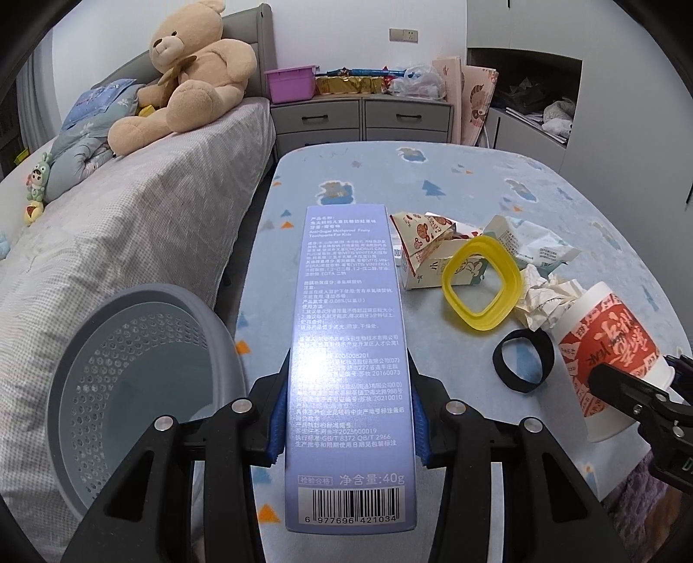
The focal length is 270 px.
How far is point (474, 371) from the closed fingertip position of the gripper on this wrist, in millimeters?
118

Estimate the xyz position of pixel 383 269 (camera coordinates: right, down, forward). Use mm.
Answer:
(16, -12, 116)

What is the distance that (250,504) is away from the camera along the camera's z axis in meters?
0.046

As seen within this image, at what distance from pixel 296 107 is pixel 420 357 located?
4.391 ft

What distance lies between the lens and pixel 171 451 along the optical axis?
5.2 centimetres

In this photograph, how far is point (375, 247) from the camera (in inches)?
4.83

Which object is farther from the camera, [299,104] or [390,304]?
[299,104]

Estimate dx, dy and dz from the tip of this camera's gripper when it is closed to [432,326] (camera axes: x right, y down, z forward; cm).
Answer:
(7.2, -0.8, 8.8)

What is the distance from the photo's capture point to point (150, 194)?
0.408 m

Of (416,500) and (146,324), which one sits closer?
(416,500)

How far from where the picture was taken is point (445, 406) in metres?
0.076

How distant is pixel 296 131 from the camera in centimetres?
115.9

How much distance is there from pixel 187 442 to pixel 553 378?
25.7 centimetres

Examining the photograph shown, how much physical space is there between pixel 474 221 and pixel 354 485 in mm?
339

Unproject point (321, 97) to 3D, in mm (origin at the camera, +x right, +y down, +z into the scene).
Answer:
(-135, -1016, 1088)

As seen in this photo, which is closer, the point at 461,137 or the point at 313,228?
the point at 313,228

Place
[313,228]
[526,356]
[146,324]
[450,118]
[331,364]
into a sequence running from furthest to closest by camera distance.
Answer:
1. [450,118]
2. [146,324]
3. [526,356]
4. [313,228]
5. [331,364]

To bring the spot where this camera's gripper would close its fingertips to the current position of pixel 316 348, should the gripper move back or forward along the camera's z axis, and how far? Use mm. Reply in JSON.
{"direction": "back", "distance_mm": 34}

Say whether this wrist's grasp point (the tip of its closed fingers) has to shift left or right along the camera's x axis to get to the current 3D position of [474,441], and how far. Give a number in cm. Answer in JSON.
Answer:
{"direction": "right", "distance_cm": 3.6}

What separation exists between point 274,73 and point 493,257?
1.320 meters

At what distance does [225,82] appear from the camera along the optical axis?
0.804m

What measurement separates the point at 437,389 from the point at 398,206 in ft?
0.983

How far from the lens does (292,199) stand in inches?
14.26

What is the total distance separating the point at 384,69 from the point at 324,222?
5.193ft

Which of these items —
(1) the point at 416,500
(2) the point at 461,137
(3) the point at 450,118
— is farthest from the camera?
(2) the point at 461,137

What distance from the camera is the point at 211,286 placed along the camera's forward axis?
0.662m

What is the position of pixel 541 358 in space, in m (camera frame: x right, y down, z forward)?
(0.172, 0.056, 0.187)
